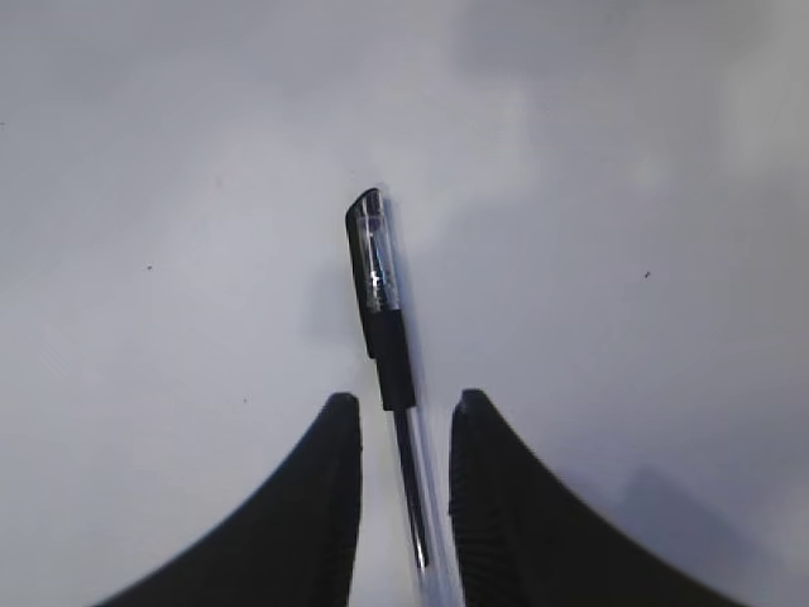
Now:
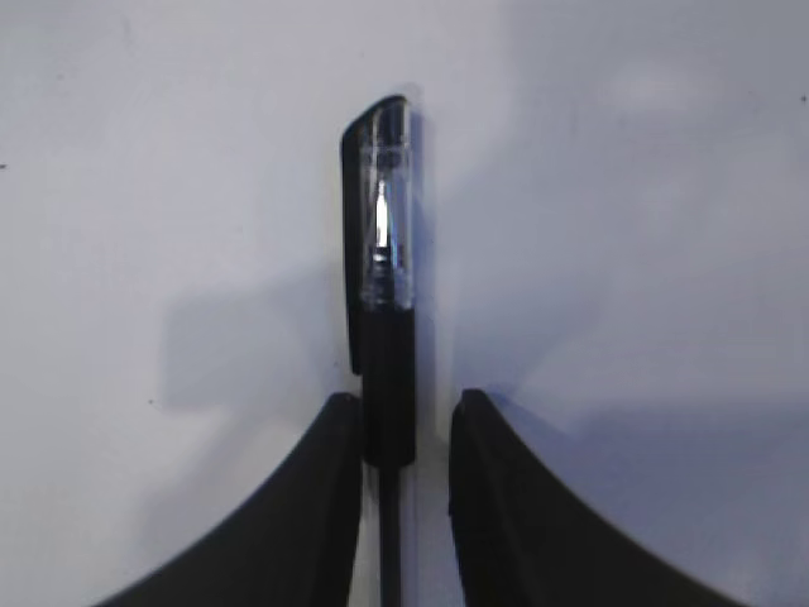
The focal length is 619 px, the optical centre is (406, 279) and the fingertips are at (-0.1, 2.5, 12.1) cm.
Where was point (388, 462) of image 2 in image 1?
[398, 406]
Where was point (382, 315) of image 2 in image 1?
[382, 314]
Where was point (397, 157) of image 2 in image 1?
[378, 221]
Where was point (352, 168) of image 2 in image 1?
[352, 232]
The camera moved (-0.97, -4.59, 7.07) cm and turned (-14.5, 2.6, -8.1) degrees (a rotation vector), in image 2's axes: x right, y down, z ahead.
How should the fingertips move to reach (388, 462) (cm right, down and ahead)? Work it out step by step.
Match in image 1: (398, 406)
Lens distortion: small
Without the rotation = (398, 406) rotated by (14.5, -2.6, 8.1) degrees = (364, 244)
Shift in y = 244 − 462 = -218 px
Pixels from centre = 244 − 279 = -35 px
Depth = (focal length × move down − pixels from centre × move ahead) / shift = (619 × (-4.59) − (-35) × 7.07) / (-218) = (-2841.21 − (-247.45)) / (-218) = -2593.76 / (-218) = 11.9 cm
Right of the camera = (x − centre x) × depth / focal length = (388 − 406) × 11.9 / 619 = -0.3 cm
Down from the camera = (y − centre y) × depth / focal length = (462 − 279) × 11.9 / 619 = 3.5 cm
Offset = (right, down, depth) − fingertips = (-0.3, 3.5, 11.9) − (-0.1, 2.5, 12.1) = (-0.2, 1.0, -0.2) cm
Between the fingers? yes
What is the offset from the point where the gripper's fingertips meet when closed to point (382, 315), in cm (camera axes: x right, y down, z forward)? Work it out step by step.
Match in image 1: (382, 314)
Lens distortion: small
Without the rotation = (382, 314) rotated by (14.5, -2.6, 8.1) degrees = (360, 150)
Shift in y = 150 − 315 = -165 px
Pixels from centre = 150 − 279 = -129 px
Depth = (focal length × move down − pixels from centre × move ahead) / shift = (619 × (-4.59) − (-129) × 7.07) / (-165) = (-2841.21 − (-912.03)) / (-165) = -1929.18 / (-165) = 11.7 cm
Right of the camera = (x − centre x) × depth / focal length = (382 − 406) × 11.7 / 619 = -0.5 cm
Down from the camera = (y − centre y) × depth / focal length = (315 − 279) × 11.7 / 619 = 0.7 cm
Offset = (right, down, depth) − fingertips = (-0.5, 0.7, 11.7) − (-0.1, 2.5, 12.1) = (-0.4, -1.8, -0.4) cm
Between the fingers? no
